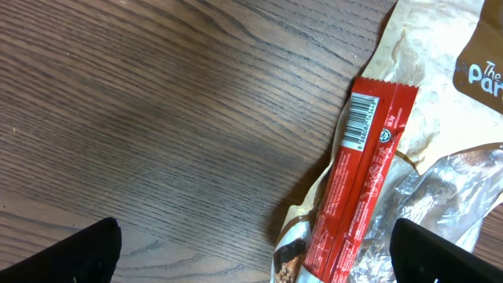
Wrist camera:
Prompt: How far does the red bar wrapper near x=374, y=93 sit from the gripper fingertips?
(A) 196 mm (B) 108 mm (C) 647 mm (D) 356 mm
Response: (B) 108 mm

